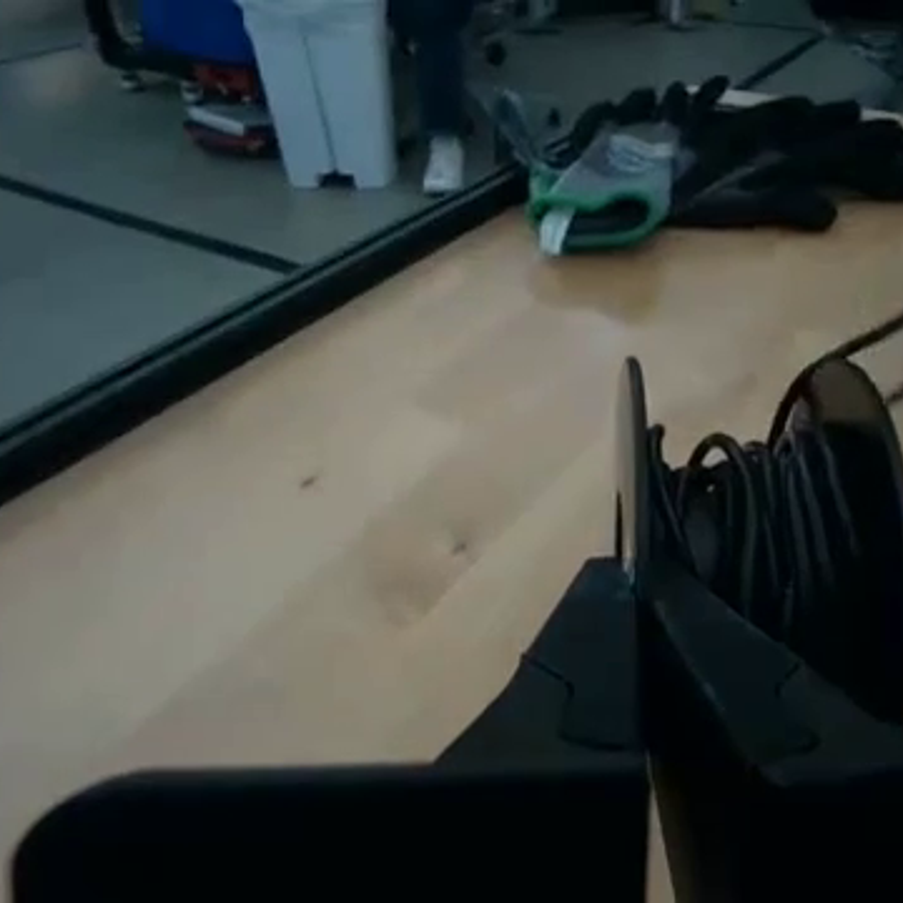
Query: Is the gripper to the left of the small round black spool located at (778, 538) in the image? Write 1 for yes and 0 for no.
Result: 1
